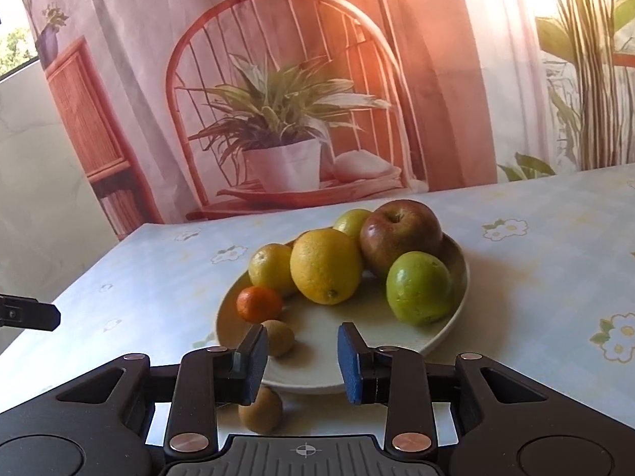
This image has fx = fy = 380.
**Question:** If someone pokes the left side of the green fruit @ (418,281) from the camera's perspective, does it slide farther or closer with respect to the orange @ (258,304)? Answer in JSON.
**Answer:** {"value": "farther"}

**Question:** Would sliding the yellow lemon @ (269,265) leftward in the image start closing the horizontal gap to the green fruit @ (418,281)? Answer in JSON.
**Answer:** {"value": "no"}

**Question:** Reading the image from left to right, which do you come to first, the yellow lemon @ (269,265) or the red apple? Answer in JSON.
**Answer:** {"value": "the yellow lemon"}

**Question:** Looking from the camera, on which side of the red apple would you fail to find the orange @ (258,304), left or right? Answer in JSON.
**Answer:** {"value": "right"}

